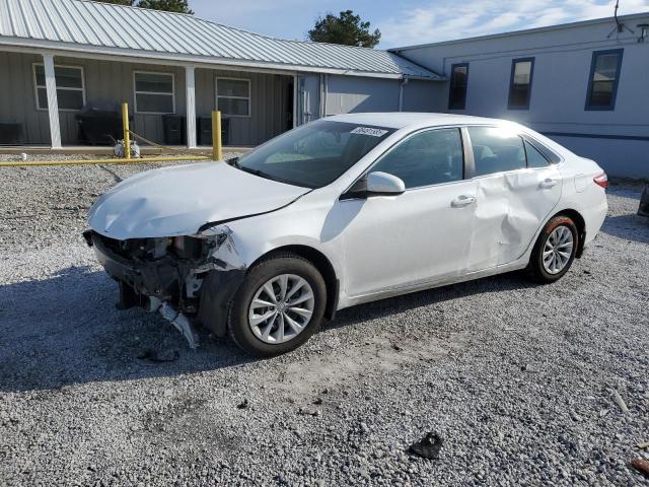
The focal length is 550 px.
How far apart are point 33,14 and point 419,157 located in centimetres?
1473

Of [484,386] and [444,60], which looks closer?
[484,386]

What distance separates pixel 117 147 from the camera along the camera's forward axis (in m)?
13.8

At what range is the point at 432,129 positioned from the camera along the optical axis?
4.58m

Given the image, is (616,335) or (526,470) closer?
(526,470)

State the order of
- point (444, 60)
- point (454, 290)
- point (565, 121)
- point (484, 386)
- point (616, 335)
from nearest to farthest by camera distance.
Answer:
1. point (484, 386)
2. point (616, 335)
3. point (454, 290)
4. point (565, 121)
5. point (444, 60)

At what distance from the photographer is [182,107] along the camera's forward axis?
18.2 meters

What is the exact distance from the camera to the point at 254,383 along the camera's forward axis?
3.50m

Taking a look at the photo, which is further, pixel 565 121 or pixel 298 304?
pixel 565 121

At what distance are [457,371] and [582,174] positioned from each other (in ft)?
9.67

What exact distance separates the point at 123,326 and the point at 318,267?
1.58 meters

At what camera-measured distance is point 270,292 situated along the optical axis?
366 cm

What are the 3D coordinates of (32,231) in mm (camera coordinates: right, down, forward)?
(-3534, -141, 6684)

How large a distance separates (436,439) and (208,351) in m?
1.71

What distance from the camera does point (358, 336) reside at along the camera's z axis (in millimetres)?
4262

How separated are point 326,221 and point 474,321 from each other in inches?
66.6

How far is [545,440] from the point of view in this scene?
3.02 m

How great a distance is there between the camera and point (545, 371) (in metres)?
3.80

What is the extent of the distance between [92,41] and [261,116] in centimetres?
670

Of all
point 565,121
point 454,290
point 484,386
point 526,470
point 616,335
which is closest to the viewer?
point 526,470

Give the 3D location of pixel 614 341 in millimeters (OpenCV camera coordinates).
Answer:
(2281, 771, 4344)

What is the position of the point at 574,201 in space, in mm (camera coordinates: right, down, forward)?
(2470, -416, 5449)

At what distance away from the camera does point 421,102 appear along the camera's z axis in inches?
836
